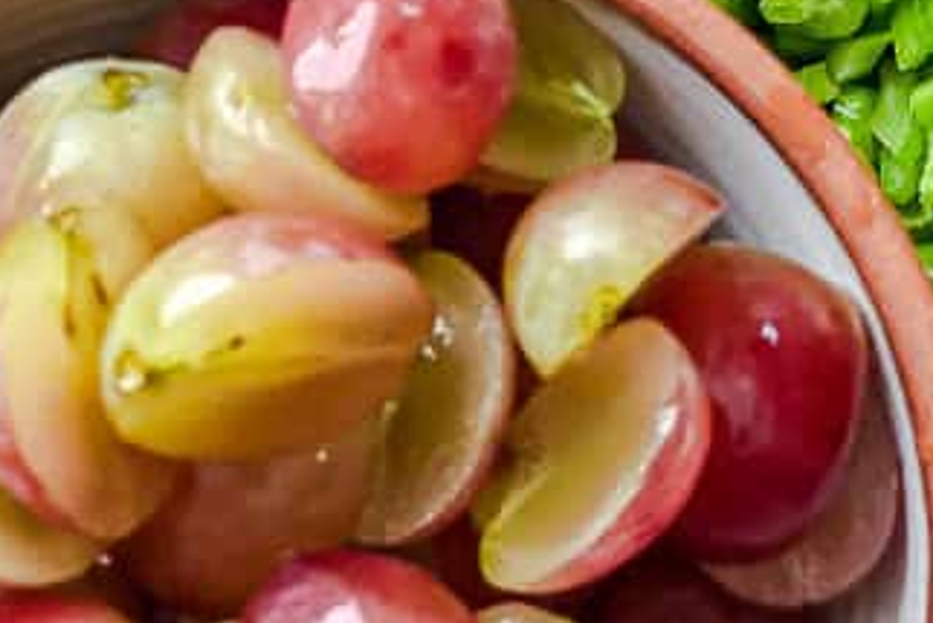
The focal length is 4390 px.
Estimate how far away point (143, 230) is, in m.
0.328
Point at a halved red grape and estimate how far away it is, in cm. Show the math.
Pixel: (259, 340)
Endpoints: (102, 386), (424, 291)
Apparent span = √((424 − 102)² + (386 − 291)²) = 336 px
Actual span ≈ 2.4 cm
Depth = focal length × actual span ÷ apparent span = 4390 × 2.4 ÷ 336 = 31.4 cm
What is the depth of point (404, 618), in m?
0.322
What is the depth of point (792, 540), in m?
0.346
